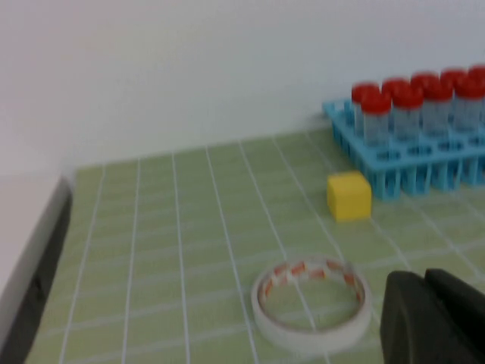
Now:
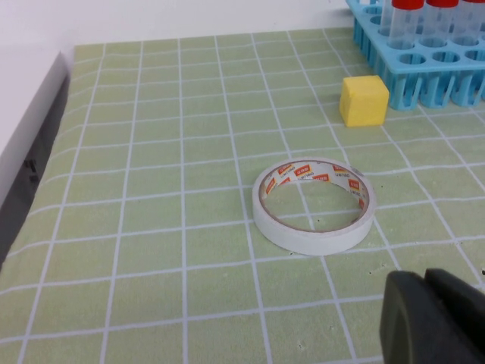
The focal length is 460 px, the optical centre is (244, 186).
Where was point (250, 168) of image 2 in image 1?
[248, 271]
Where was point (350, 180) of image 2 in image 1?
[345, 275]
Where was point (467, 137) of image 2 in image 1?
[452, 221]
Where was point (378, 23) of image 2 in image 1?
[353, 126]
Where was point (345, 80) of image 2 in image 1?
[328, 180]
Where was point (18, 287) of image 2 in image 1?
out of view
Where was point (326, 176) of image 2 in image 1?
[321, 272]
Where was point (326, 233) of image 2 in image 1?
[326, 331]
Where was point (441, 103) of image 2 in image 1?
[423, 190]
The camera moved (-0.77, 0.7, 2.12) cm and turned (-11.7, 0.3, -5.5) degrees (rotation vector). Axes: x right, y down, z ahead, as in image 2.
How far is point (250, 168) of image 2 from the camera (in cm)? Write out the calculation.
In image 1: (248, 271)
Lens distortion: small
Corrected for the turn = (248, 271) rotated by (11.7, -0.3, 5.5) degrees = (242, 176)
Parallax in x = 242 - 250 = -8 px, too small to triangulate
Estimated depth ≈ 42.7 cm
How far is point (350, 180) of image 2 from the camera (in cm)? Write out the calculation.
In image 1: (345, 275)
Lens distortion: small
Corrected for the turn = (345, 275) rotated by (11.7, -0.3, 5.5) degrees = (336, 189)
Parallax in x = 336 - 350 = -14 px
Pixels from centre = 336 - 244 = 92 px
Depth = (focal length × move right - pixels from centre × move ahead) / parallax = (460 × (-0.77) - 92 × 2.12) / (-14) = (-354.2 - 195.04) / (-14) = -549.24 / (-14) = 39.2 cm
